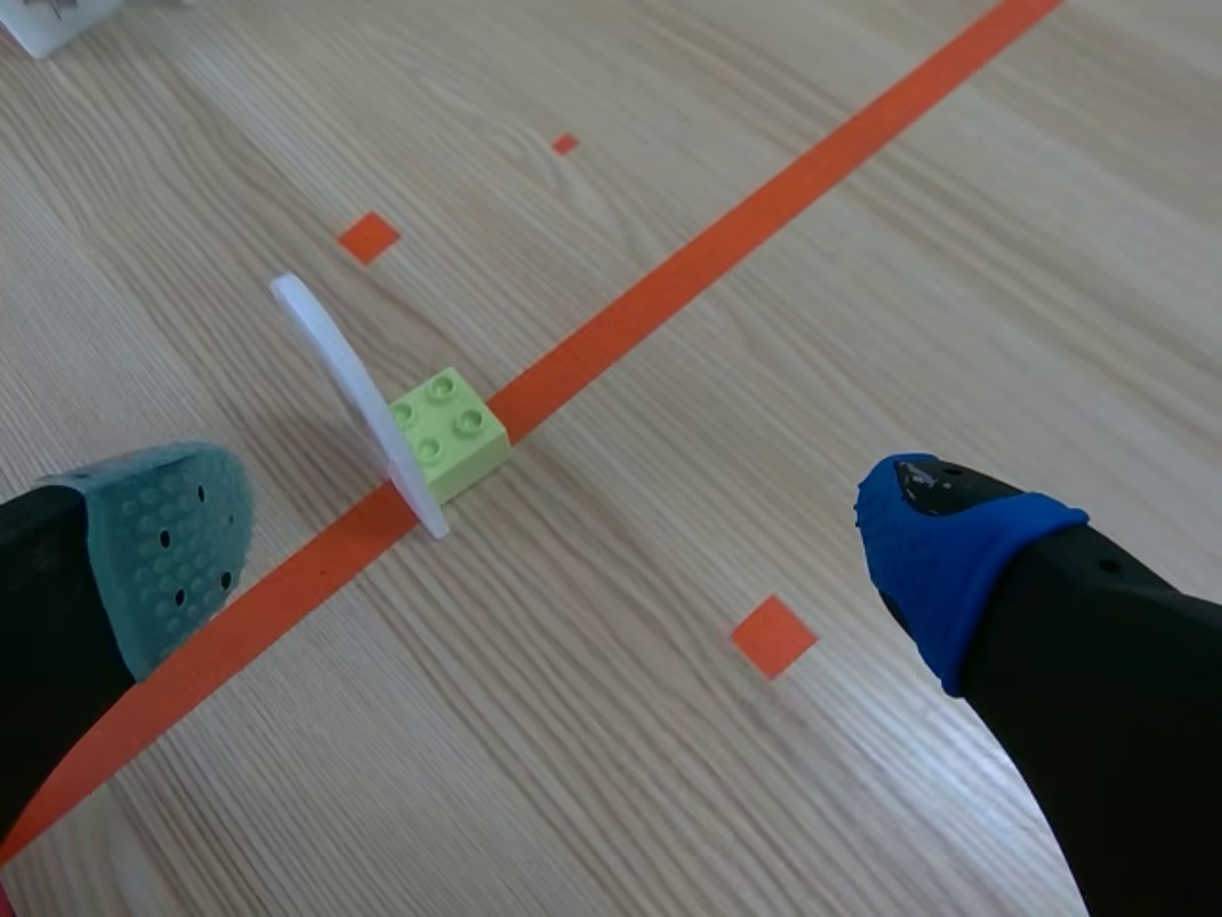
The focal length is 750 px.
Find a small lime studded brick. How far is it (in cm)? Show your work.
Position in the image: (451, 430)
Edge pixels: (419, 386), (481, 479)
Size in pixels = sqrt((481 - 419)**2 + (479 - 386)**2) = 112 px
True size ~ 3.6 cm
Distance from the camera = focal length * true size / size in pixels = 750 * 3.6 / 112 = 24.1 cm
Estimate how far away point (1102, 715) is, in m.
0.07
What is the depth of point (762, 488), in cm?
24.6
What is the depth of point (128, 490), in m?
0.09
